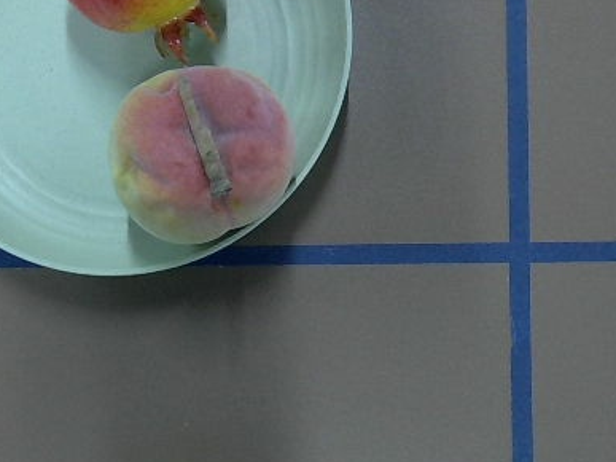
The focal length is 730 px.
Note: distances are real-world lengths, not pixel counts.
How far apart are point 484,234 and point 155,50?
0.192 m

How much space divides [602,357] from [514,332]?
44 millimetres

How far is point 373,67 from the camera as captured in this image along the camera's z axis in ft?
1.253

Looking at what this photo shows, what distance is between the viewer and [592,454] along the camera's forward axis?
364 mm

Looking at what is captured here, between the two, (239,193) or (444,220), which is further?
(444,220)

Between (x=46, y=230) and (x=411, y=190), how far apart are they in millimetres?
184

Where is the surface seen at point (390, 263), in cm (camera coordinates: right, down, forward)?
(4.2, 1.7, 37.3)

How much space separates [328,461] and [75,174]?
0.195m

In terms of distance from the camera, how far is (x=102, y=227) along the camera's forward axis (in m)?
0.367

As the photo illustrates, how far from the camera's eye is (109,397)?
0.369m

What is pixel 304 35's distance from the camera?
372 millimetres

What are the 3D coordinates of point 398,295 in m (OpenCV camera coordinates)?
(0.046, 0.033, 0.372)

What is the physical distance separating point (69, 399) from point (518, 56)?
0.288 m

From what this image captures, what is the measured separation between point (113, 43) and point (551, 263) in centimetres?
24.9

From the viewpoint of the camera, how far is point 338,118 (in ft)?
1.247

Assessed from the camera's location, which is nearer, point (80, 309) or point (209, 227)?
point (209, 227)

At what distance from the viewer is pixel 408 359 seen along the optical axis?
0.369m

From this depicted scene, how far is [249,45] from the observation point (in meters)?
0.380

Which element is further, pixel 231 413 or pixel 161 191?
pixel 231 413

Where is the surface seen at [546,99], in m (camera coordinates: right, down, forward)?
(0.119, -0.065, 0.380)

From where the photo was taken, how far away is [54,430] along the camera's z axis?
36.8 cm
